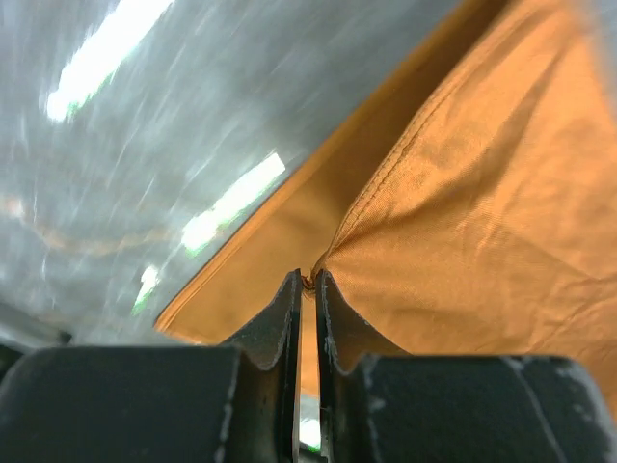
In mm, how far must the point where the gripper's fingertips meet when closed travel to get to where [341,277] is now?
93

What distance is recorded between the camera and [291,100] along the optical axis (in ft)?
0.603

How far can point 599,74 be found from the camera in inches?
7.68

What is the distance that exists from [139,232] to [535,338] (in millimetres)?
284

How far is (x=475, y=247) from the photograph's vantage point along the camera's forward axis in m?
0.243

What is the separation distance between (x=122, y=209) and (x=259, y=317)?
143mm

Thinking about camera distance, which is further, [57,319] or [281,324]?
[57,319]

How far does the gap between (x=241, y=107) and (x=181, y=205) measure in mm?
64

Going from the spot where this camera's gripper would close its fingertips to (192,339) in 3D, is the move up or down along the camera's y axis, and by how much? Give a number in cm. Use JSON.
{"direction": "down", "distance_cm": 5.7}

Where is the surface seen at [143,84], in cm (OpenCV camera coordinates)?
(-7.7, -6.7, 17.0)

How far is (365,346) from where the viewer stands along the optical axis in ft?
0.259

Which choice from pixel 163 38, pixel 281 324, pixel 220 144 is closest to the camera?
pixel 281 324

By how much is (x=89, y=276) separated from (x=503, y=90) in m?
0.254

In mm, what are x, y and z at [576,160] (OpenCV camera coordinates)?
(153, -42, 218)

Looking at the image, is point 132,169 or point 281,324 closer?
point 281,324

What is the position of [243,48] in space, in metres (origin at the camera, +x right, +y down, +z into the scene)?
(-0.031, -0.082, 0.168)

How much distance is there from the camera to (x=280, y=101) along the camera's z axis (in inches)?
7.22

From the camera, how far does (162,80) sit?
0.170m

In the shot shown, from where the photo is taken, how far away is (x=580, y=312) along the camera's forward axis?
27.1cm

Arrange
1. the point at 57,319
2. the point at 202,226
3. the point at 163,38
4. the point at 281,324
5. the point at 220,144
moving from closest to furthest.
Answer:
1. the point at 281,324
2. the point at 163,38
3. the point at 220,144
4. the point at 202,226
5. the point at 57,319

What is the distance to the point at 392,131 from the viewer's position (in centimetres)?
19.9

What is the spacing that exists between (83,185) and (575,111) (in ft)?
0.866

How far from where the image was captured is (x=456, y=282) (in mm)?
256

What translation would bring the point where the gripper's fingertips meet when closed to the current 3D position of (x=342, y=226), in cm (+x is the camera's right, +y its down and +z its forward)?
(1.9, -2.3, 7.7)

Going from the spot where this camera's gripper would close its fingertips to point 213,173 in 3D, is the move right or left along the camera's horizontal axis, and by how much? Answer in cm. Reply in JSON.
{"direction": "left", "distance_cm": 5.1}

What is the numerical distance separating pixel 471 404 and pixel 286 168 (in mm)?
182

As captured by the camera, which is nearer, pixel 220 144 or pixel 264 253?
pixel 220 144
